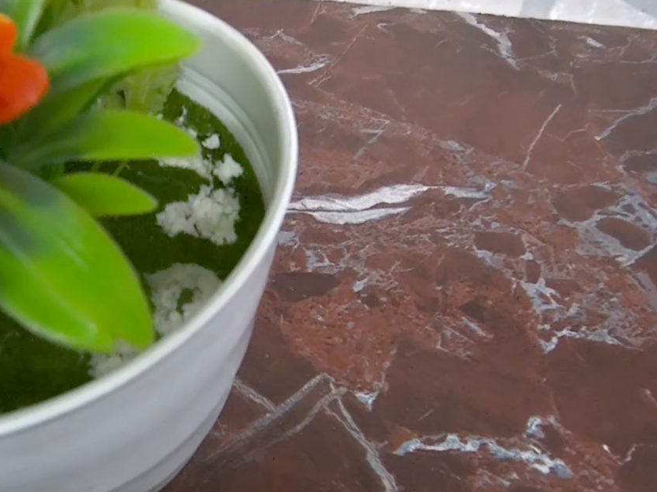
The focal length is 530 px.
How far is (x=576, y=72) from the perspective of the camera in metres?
0.36

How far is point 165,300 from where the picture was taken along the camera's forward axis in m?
0.12

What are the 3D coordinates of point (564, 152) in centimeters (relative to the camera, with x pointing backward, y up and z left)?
(-31.2, 4.4, -11.1)

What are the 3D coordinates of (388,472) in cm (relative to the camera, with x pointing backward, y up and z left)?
(-19.2, -7.2, -1.8)

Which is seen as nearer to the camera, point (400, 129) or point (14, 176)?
point (14, 176)

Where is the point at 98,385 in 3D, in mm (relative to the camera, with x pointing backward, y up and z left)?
(-70, -19, 33)

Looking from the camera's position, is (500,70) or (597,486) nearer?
(597,486)

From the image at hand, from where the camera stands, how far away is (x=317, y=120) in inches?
12.06

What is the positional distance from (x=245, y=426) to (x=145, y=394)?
0.383ft

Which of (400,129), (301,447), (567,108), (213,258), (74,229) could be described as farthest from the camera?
(567,108)

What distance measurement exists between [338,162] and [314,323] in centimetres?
9.5

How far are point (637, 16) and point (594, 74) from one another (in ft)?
0.30

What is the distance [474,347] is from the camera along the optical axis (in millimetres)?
230

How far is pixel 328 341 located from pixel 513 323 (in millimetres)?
74

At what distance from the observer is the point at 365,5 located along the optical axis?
0.39 meters

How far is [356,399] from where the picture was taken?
206 mm

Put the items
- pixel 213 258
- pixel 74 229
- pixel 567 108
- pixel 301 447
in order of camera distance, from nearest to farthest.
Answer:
pixel 74 229, pixel 213 258, pixel 301 447, pixel 567 108

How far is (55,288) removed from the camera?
0.05 metres

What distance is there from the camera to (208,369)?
0.10 m

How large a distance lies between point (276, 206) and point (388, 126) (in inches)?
8.82

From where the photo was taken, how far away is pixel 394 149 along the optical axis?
0.981 ft

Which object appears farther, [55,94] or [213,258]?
[213,258]
